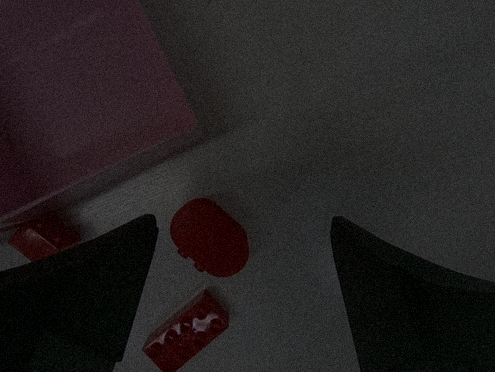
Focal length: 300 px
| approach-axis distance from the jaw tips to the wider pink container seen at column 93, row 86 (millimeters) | 126 |
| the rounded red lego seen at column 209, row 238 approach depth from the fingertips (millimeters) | 29 |
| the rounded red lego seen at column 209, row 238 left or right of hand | left |
